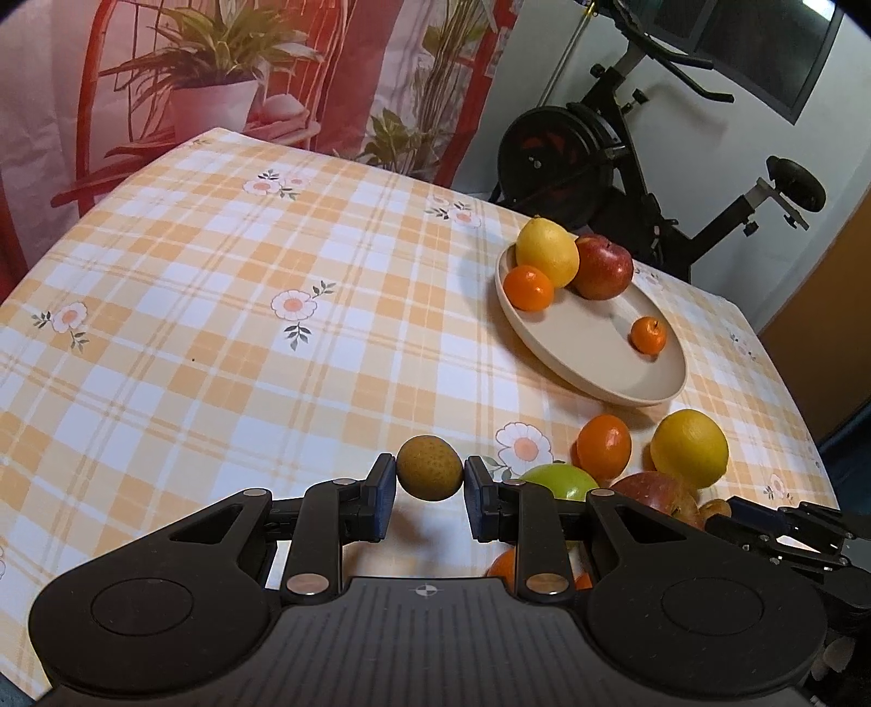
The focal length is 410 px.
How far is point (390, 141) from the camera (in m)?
0.761
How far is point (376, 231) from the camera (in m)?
0.346
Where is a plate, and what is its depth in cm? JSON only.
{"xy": [588, 340], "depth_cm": 32.6}
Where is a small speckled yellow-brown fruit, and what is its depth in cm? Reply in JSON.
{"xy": [430, 466], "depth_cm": 14.8}
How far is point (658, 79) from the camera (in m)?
1.020
